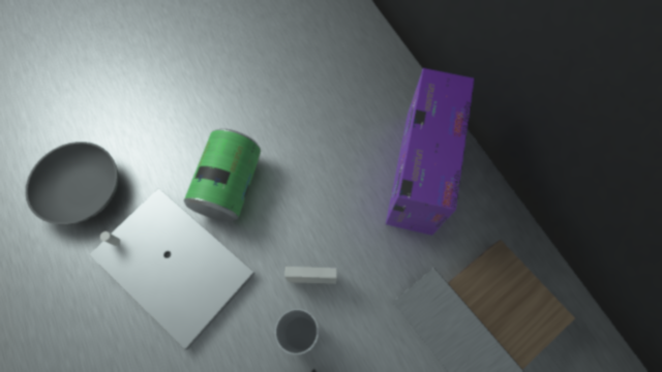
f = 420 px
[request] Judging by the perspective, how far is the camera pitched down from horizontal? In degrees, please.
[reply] Approx. 69 deg.
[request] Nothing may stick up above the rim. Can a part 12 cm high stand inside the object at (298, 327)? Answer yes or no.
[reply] No.
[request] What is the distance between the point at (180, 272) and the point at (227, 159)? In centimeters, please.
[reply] Approx. 16 cm.
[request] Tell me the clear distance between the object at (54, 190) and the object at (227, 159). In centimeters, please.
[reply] Approx. 10 cm.
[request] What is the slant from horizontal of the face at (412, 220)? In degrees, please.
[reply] Approx. 90 deg.
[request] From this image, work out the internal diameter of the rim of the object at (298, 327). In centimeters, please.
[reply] Approx. 5 cm.
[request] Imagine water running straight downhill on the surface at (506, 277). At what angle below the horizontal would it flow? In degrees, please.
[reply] Approx. 0 deg.
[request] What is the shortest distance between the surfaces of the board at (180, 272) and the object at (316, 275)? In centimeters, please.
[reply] Approx. 4 cm.
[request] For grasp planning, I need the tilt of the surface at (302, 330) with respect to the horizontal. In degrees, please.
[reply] Approx. 0 deg.
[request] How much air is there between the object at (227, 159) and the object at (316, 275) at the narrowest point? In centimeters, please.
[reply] Approx. 10 cm.
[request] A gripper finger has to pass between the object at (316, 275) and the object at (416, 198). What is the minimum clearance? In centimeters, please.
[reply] Approx. 10 cm.
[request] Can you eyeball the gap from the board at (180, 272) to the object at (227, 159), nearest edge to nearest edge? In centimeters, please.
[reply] Approx. 1 cm.
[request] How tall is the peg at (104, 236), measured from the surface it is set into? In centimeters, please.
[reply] Approx. 3 cm.
